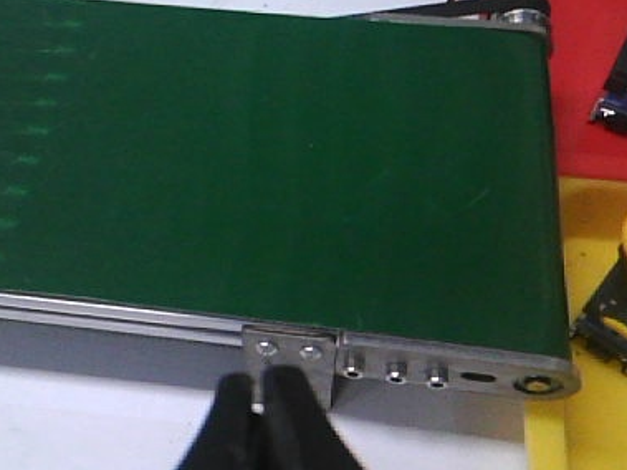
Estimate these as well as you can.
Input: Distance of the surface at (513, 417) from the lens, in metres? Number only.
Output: 0.341
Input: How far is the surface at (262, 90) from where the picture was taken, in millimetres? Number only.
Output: 334
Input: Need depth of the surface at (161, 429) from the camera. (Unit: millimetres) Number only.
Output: 334
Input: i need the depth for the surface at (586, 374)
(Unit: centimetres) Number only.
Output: 35.0
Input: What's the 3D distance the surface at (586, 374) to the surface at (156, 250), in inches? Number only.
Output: 7.3
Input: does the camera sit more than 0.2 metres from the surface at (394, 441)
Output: yes
